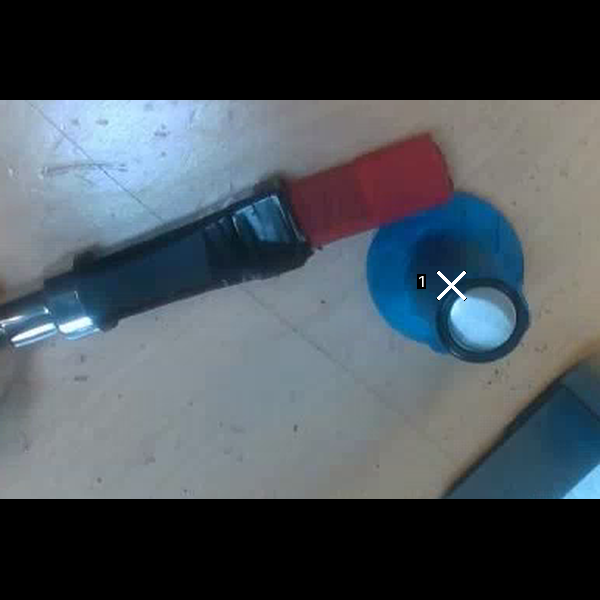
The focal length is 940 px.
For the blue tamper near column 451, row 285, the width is 1.9 inches.
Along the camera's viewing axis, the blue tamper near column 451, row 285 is 9.8 inches out.
